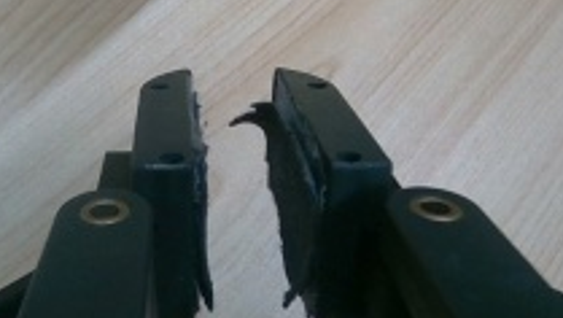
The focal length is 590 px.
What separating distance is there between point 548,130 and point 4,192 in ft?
0.52

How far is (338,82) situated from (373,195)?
0.10 m

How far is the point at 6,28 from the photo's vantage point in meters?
0.14

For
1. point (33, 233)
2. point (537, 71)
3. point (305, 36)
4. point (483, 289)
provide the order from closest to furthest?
point (483, 289), point (33, 233), point (305, 36), point (537, 71)

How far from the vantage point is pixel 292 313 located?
0.15 metres

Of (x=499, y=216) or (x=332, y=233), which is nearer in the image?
(x=332, y=233)

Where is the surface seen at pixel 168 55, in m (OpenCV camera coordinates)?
(-0.031, -0.028, 0.155)

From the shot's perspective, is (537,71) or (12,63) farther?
(537,71)

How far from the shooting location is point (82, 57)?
0.480 ft

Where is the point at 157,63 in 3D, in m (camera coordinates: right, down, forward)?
(-0.034, -0.026, 0.153)

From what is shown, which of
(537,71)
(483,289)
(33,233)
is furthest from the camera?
(537,71)

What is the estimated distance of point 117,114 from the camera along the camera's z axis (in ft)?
0.48

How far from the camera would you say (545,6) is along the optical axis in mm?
205

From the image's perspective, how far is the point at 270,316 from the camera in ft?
0.49

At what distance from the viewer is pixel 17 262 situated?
5.13 inches

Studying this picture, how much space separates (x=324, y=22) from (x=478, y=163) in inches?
2.38

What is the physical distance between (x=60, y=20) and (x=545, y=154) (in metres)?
0.15

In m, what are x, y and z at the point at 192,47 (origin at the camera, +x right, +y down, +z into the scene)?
(-0.025, -0.031, 0.158)

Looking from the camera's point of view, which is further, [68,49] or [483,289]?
[68,49]

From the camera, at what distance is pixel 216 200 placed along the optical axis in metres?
0.15

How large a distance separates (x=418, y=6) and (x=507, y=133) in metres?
0.05

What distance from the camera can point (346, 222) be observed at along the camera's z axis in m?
0.08
